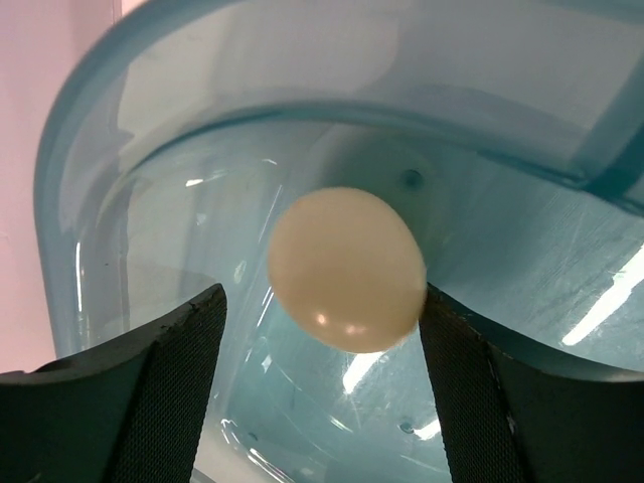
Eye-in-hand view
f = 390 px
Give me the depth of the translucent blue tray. 0.126 m
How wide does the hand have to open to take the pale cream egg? 0.049 m
